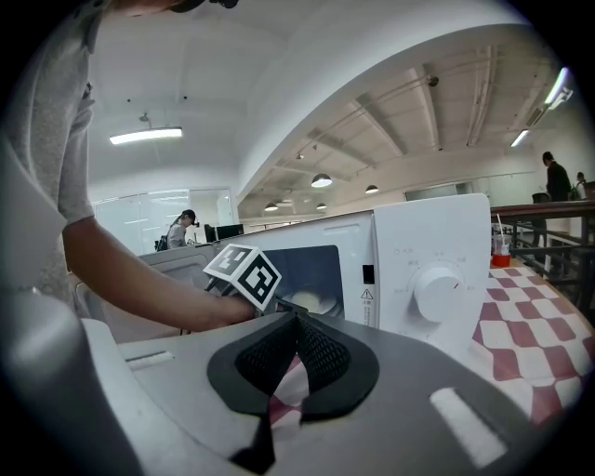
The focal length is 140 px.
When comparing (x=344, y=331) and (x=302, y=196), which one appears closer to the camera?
(x=344, y=331)

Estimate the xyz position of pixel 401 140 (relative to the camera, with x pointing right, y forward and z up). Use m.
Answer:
(3.411, 3.429, 3.274)

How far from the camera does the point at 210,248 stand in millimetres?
305

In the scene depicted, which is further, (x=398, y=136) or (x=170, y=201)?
(x=398, y=136)

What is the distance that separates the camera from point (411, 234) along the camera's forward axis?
0.095 m

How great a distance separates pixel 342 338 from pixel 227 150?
403.5cm

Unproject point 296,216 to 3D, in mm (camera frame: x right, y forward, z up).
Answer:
(-56, 5486, 947)

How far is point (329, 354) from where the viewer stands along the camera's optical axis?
65 mm

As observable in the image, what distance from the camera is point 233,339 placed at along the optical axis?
62 millimetres

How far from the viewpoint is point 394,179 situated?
4.273 m

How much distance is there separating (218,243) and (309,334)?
31.4 cm

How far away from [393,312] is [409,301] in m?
0.020

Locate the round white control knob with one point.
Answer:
[437, 290]

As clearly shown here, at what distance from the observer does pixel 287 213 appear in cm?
547.8

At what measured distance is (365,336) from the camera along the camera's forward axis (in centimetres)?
6.4

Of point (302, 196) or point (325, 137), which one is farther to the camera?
point (302, 196)

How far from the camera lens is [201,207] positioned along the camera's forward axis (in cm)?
278.2

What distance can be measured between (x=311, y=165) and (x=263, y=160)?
2.613 m
